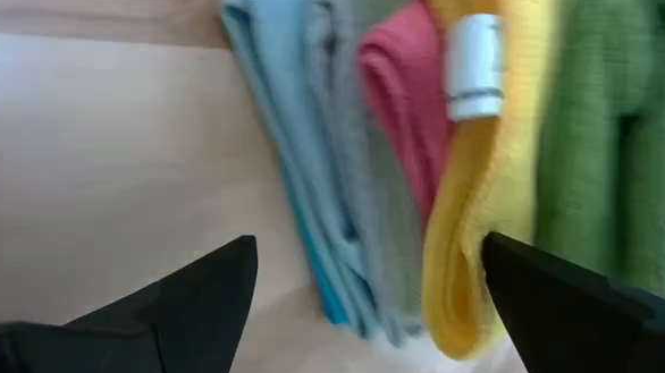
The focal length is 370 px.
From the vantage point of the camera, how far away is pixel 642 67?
0.10 metres

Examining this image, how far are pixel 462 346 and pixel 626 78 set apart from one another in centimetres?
8.9

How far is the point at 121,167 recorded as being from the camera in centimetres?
9.8

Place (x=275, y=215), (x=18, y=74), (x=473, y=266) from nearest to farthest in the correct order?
(x=18, y=74), (x=473, y=266), (x=275, y=215)

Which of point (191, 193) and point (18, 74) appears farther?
point (191, 193)

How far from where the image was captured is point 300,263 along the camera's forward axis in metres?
0.14

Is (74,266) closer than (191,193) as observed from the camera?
Yes

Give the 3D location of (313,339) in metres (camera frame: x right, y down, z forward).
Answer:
(-0.008, 0.062, 0.149)

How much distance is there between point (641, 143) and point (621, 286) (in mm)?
53

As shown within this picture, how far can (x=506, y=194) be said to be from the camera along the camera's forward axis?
10.0 centimetres

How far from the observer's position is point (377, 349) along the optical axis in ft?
0.60

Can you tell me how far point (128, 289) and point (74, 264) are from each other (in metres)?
0.01

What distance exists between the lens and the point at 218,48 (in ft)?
0.39

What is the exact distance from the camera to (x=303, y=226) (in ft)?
0.48

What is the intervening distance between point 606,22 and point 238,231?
0.13 m

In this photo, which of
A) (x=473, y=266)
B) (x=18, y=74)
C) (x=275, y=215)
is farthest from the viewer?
(x=275, y=215)

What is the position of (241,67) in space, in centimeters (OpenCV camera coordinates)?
(-3.2, -4.1, 12.7)

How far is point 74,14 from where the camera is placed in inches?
3.56

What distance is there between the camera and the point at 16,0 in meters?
0.08

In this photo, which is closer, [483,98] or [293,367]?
[483,98]

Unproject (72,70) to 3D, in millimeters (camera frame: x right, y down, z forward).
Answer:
(-64, -29, 90)

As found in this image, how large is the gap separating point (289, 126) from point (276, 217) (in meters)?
0.03

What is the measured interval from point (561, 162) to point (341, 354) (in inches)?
4.59
